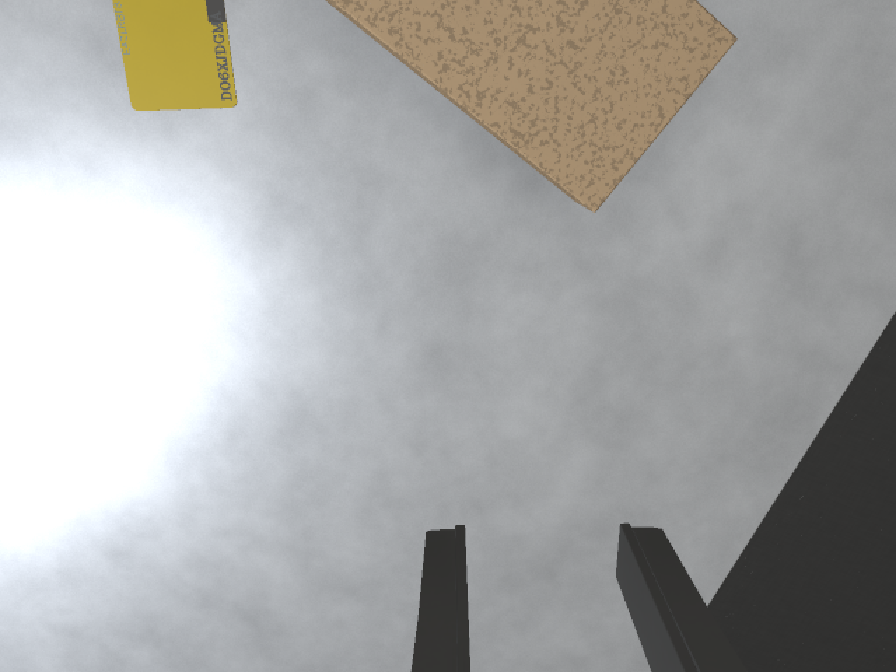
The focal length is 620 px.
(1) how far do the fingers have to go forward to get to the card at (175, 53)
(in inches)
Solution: 10.0 inches
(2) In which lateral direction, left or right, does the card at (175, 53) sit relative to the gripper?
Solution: left
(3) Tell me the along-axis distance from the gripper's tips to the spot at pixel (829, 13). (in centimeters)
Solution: 25.1 centimeters
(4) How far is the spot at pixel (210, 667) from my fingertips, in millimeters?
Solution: 427 millimeters
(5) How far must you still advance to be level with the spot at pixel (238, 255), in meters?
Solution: 0.254 meters
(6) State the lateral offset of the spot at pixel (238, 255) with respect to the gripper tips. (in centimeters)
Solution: left by 13.0 centimeters
